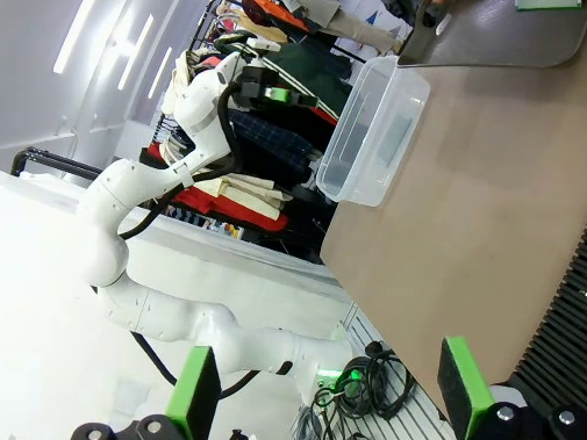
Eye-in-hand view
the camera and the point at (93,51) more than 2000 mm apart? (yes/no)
yes
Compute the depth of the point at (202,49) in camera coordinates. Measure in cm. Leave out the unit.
199.9
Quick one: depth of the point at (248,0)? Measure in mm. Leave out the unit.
3248
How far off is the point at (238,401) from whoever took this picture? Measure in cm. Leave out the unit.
181.7
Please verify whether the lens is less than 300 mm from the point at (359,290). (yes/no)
no
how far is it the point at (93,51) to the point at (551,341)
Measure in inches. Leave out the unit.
165.2
